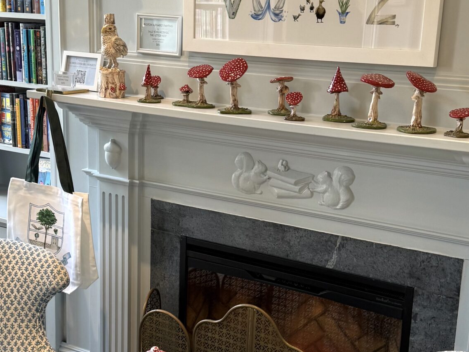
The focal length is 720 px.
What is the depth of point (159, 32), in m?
2.56
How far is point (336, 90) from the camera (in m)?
2.16
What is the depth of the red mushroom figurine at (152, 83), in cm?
252.3
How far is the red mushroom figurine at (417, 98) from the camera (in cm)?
203.5
